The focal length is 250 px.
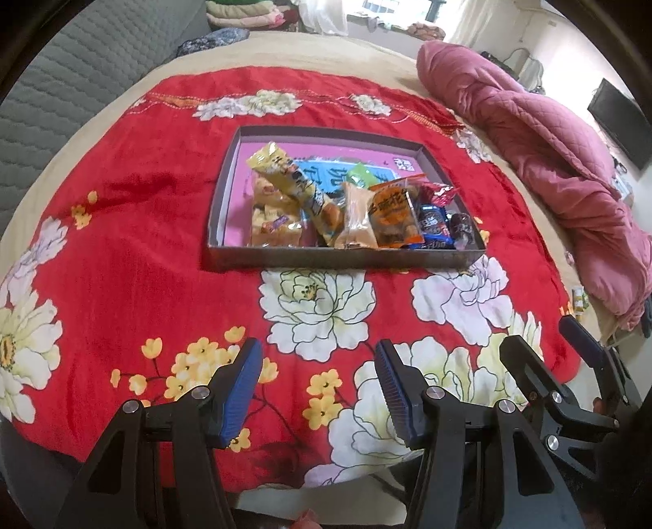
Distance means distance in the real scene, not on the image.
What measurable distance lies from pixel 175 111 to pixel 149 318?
42.1cm

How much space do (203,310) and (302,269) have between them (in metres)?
0.10

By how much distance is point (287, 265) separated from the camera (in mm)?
228

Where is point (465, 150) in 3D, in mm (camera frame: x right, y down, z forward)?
(331, -293, 451)

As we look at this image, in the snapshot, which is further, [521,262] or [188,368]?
[521,262]

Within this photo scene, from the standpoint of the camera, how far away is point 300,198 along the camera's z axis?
0.709 ft

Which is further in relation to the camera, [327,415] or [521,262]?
[521,262]

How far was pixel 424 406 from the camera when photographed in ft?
0.24

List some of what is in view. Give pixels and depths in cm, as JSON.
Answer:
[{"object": "red floral cloth", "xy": [122, 244], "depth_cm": 20.2}, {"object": "shallow grey tray", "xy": [346, 258], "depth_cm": 22.8}, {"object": "tan bar", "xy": [357, 221], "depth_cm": 21.1}, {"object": "yellow packet", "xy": [285, 175], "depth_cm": 20.6}, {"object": "blue cookie packet", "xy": [434, 226], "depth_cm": 25.5}, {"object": "orange packet", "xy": [393, 215], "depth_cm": 23.2}]

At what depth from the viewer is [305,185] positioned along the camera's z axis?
0.683 ft

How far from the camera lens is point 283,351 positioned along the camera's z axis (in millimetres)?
192

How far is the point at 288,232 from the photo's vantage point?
221 mm

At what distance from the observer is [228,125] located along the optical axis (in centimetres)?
34.2

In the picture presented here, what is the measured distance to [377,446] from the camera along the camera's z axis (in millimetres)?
163

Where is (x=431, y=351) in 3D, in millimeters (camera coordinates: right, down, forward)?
(103, 67, 211)

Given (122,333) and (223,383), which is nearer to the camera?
(223,383)

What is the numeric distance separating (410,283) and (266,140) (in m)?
0.28

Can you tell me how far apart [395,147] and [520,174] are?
46.6 centimetres
